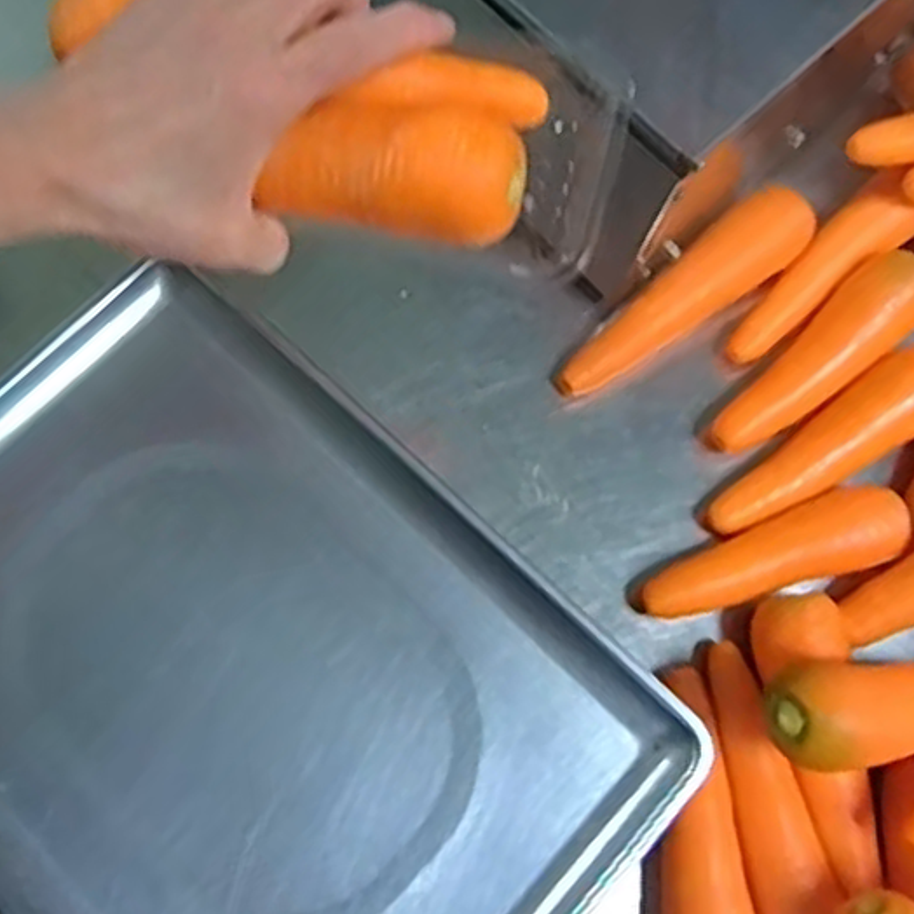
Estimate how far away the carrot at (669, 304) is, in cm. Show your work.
Opposite edges: (555, 378), (809, 203)
True size ≈ 18.2 cm
Apparent size = √((809 − 555)² + (378 − 203)²) = 308 px
Focal length ≈ 1010 px
Distance from the camera = focal length × true size / apparent size = 1010 × 18.2 / 308 = 59.7 cm
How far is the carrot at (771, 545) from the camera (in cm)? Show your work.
Opposite edges: (635, 590), (909, 512)
True size ≈ 15.3 cm
Apparent size = √((909 − 635)² + (590 − 512)²) = 285 px
Distance from the camera = focal length × true size / apparent size = 1010 × 15.3 / 285 = 54.2 cm
